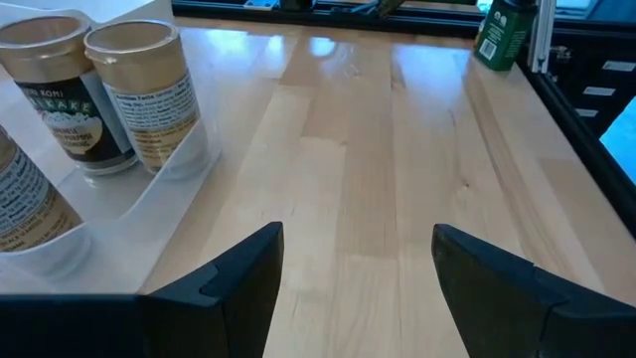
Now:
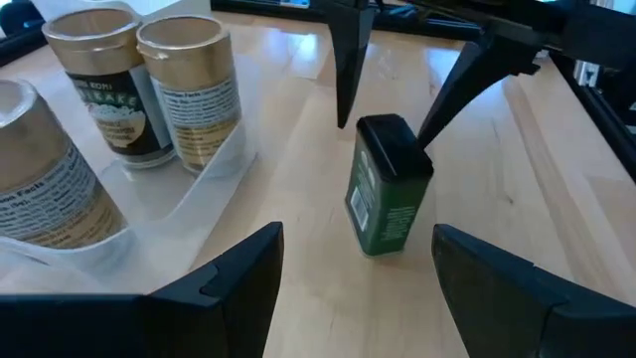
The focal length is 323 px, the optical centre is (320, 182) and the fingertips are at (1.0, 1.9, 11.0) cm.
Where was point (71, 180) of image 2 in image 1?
[20, 186]
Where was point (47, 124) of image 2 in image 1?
out of view
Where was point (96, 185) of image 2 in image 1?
[50, 191]
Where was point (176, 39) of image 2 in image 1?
[124, 43]
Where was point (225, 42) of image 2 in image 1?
[174, 44]
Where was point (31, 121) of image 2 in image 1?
out of view
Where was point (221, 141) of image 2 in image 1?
[178, 142]
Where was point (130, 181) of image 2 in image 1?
[93, 188]
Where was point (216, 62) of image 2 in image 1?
[167, 64]
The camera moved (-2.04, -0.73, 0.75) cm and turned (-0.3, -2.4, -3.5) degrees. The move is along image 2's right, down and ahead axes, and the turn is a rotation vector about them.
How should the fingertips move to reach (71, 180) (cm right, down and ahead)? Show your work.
Match in image 1: (20, 186)
Lens distortion: small
Corrected for the turn = (20, 186) rotated by (0.3, 2.4, 3.5) degrees = (45, 167)
Parallax in x = 45 − 71 = -26 px
Pixels from centre = 45 − 320 = -275 px
Depth = (focal length × move right − pixels from centre × move ahead) / parallax = (323 × (-2.04) − (-275) × 0.75) / (-26) = (-658.92 − (-206.25)) / (-26) = -452.67 / (-26) = 17.4 cm
Right of the camera ≈ -13.6 cm
Down from the camera ≈ -0.1 cm
From the fingertips = (right, down, depth) − fingertips = (-13.6, -0.1, 17.4) − (1.0, 1.9, 11.0) = (-14.6, -2.0, 6.4) cm
Between the fingers? no
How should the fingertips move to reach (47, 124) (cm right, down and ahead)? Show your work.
Match in image 1: out of view, so can't triangulate
Depth by eye ≈ 15.4 cm
Right of the camera ≈ -13.2 cm
Down from the camera ≈ -2.8 cm
From the fingertips = (right, down, depth) − fingertips = (-13.2, -2.8, 15.4) − (1.0, 1.9, 11.0) = (-14.2, -4.7, 4.4) cm
Between the fingers? no
